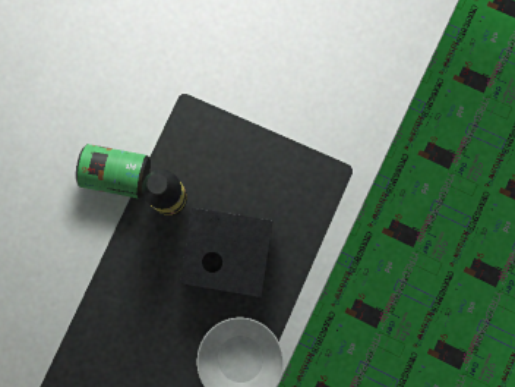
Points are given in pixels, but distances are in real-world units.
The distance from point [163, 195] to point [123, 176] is 0.108 meters.
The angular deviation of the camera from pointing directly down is 8 degrees.
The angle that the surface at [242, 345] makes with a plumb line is 90 degrees.
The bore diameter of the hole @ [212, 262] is 0.033 meters.
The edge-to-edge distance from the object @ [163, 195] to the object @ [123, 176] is 0.011 meters.
